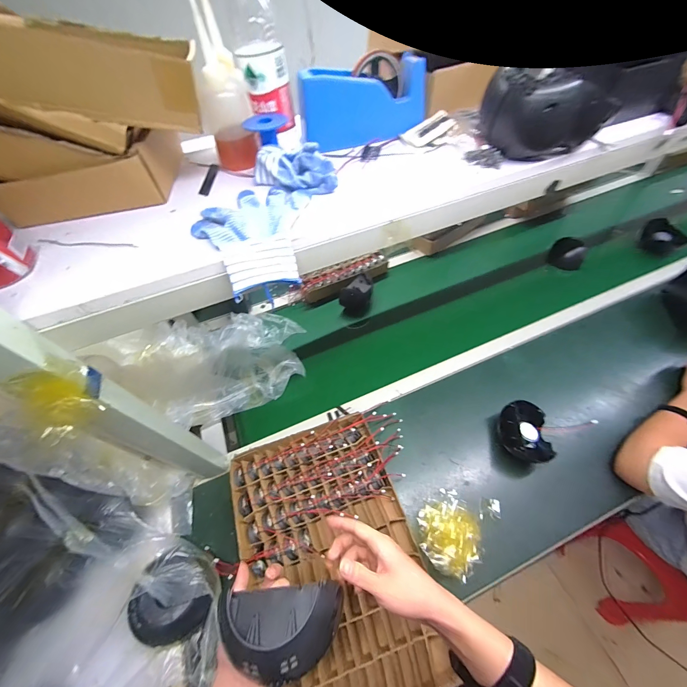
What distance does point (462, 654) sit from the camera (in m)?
0.308

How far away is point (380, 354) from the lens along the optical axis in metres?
0.945

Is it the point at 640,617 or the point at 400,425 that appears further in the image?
the point at 640,617

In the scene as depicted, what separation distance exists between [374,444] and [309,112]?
61.8 cm

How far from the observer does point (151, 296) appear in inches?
13.33

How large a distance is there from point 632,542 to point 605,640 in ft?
1.543

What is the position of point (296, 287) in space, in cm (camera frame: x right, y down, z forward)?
(-15.5, -18.4, 97.7)

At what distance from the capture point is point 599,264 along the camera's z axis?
40.77 inches

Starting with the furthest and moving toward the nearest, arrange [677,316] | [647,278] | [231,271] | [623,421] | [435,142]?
[647,278] > [677,316] > [623,421] > [435,142] > [231,271]

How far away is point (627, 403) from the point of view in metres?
0.719

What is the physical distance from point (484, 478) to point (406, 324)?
0.471m

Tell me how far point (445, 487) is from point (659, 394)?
1.875 feet

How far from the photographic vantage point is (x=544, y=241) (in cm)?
124.3

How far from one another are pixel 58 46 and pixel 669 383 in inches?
50.83

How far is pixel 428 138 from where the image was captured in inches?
18.73

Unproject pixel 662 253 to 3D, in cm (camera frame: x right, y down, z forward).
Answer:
(105.7, -29.8, 98.6)

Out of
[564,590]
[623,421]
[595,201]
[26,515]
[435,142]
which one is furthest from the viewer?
[595,201]

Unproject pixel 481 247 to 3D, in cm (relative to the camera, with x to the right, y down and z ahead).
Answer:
(54.1, -37.6, 116.7)

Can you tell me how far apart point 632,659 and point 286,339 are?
58.61 inches

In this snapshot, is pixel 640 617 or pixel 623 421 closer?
pixel 623 421

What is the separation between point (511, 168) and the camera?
1.378 ft

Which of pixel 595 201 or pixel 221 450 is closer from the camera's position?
pixel 221 450

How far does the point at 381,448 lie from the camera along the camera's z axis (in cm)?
64.8
